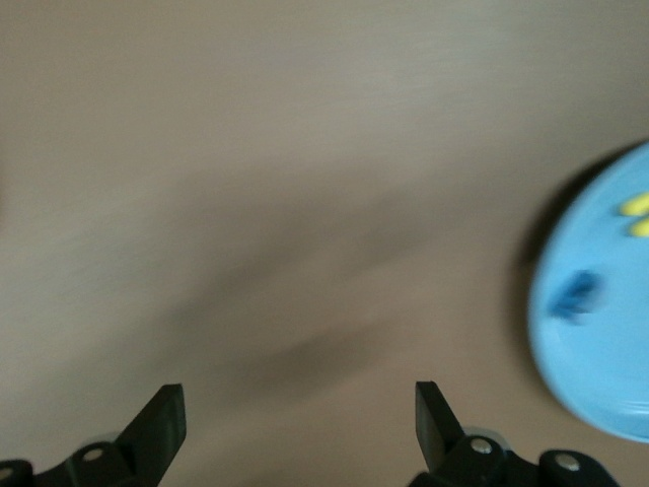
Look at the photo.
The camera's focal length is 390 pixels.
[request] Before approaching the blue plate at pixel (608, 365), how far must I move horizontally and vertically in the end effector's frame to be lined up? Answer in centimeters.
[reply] right 19.7cm, then down 3.0cm
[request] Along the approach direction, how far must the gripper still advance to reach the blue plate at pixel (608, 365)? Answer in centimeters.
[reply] 8.7cm
